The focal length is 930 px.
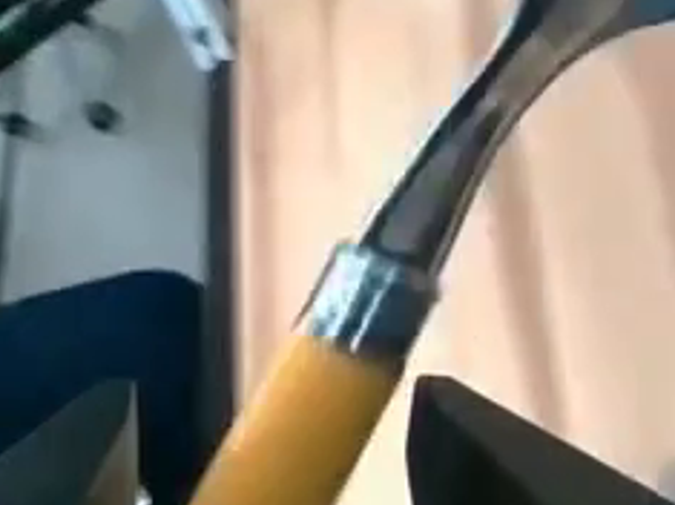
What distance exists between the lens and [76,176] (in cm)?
193.3

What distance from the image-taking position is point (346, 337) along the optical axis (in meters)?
0.094

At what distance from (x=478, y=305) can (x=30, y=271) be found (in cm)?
171.9

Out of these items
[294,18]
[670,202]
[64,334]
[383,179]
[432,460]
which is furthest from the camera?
[64,334]

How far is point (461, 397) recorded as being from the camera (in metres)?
0.101

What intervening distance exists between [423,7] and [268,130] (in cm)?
9.2

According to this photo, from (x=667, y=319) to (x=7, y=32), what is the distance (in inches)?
18.05

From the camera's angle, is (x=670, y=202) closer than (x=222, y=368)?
Yes

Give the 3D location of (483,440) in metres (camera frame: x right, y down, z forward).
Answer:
(0.013, 0.018, 0.090)

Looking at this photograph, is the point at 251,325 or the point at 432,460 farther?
the point at 251,325

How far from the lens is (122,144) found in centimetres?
186.7

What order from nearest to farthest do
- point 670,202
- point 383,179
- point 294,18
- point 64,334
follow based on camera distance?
point 670,202 < point 383,179 < point 294,18 < point 64,334

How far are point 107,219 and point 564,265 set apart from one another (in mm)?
1568

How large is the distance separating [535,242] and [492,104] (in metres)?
0.252

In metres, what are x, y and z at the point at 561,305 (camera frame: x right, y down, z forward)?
(0.074, 0.018, 0.331)

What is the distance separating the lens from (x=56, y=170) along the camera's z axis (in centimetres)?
198.5

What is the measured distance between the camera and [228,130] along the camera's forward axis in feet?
1.541

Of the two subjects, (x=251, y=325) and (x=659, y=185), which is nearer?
(x=659, y=185)

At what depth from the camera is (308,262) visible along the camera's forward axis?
16.05 inches

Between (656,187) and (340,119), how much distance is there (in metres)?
0.149

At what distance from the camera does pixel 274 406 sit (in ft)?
0.302

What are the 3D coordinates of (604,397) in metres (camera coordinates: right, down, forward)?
(0.083, 0.046, 0.311)

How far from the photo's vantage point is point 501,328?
342 mm
